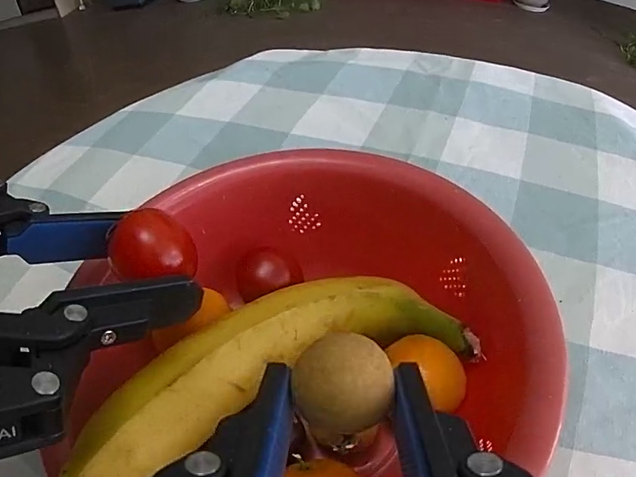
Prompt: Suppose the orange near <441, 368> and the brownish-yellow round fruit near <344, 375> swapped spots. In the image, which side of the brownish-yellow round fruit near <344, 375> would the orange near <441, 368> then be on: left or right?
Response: Left.

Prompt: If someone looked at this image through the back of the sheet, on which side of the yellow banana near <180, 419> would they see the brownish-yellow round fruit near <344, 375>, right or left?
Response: Left.

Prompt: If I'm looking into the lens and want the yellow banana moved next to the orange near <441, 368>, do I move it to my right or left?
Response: Left.

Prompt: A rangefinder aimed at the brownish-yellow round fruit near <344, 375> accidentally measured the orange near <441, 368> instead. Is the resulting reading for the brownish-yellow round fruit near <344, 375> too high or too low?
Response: Too high.

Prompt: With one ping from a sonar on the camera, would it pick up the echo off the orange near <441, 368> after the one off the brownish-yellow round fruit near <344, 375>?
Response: Yes.

